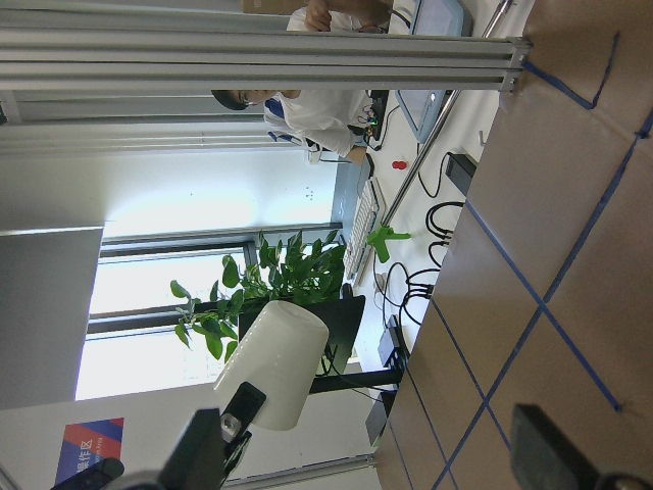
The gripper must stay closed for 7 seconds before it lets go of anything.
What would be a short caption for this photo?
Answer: Gripper camera view of a taped tabletop
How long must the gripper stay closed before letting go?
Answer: It must stay closed for 7 seconds.
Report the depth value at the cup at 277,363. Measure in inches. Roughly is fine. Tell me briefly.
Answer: The cup at 277,363 sits about 14 in away.
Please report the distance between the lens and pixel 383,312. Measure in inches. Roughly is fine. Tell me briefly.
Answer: I'd estimate 56 in.
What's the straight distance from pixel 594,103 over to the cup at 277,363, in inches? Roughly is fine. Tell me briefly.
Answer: My estimate is 17 in.
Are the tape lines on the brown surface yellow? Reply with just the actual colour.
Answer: Blue
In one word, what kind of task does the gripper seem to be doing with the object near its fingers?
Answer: Moving
